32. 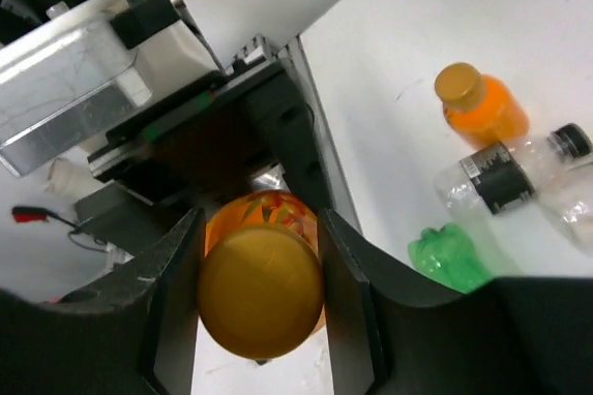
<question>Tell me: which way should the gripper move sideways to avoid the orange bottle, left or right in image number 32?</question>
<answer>Left</answer>
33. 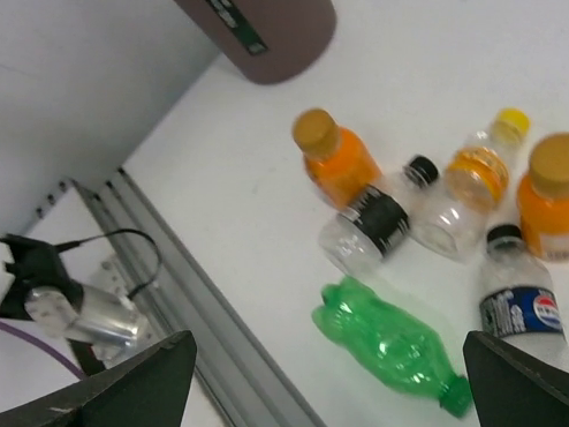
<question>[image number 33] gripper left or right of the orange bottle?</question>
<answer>Left</answer>
